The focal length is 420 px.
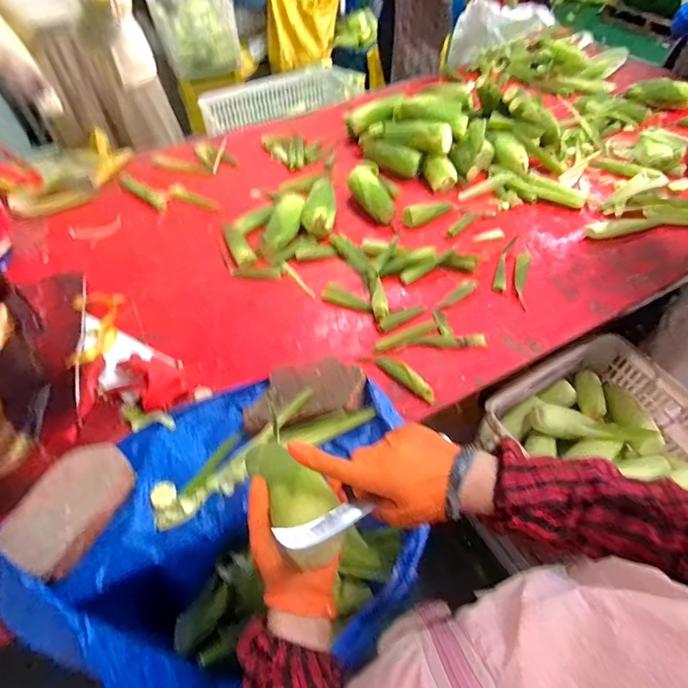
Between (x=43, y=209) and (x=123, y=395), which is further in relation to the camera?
(x=43, y=209)

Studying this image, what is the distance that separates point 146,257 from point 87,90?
0.914 m

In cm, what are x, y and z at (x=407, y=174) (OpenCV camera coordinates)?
(18.3, -48.4, 119.7)

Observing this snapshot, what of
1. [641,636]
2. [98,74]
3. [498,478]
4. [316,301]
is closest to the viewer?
[641,636]

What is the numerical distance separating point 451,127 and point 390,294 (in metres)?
0.584

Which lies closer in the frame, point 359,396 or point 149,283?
point 359,396

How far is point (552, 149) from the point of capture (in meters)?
1.216

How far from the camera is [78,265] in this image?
99.1 cm

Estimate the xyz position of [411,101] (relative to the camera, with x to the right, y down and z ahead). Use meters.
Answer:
(0.192, -0.687, 1.183)

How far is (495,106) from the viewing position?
121.6cm

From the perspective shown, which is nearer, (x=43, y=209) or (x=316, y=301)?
(x=316, y=301)

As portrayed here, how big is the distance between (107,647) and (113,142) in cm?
171.3

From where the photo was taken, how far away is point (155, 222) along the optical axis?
110.0cm

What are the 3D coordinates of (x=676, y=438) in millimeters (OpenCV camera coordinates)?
(732, 207, 921)

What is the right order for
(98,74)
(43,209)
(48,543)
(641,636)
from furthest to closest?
(98,74), (43,209), (48,543), (641,636)

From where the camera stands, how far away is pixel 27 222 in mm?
1087

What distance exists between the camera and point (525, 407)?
3.233 ft

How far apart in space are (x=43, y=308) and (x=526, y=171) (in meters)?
1.260

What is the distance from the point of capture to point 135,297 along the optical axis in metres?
0.921

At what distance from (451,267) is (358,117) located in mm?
663

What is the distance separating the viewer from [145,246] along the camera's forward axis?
1.043 metres

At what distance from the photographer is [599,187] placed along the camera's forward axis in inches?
44.48

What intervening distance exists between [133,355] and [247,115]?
1.454 meters
